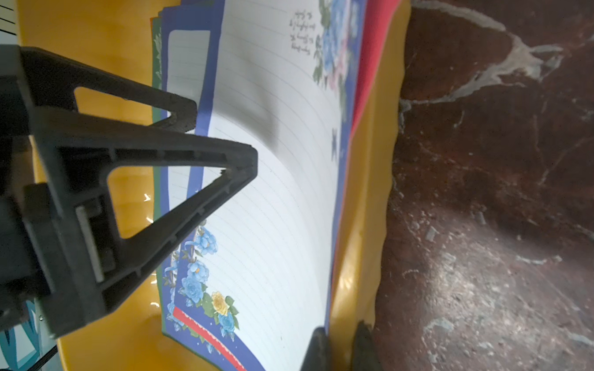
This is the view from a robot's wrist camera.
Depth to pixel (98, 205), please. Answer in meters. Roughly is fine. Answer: About 0.10 meters.
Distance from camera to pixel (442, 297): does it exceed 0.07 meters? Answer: Yes.
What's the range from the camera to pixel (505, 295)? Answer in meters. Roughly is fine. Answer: About 0.12 meters.
